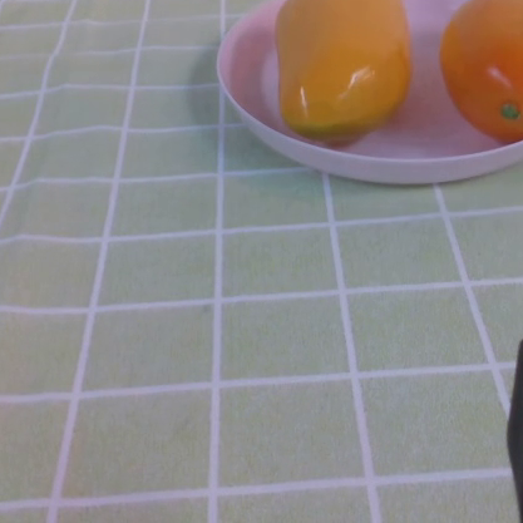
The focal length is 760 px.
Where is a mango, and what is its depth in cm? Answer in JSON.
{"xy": [344, 49], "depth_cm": 33.0}
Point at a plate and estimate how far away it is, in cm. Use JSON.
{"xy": [428, 146], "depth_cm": 35.9}
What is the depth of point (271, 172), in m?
0.35
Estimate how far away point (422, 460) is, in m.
0.24
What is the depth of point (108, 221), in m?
0.33
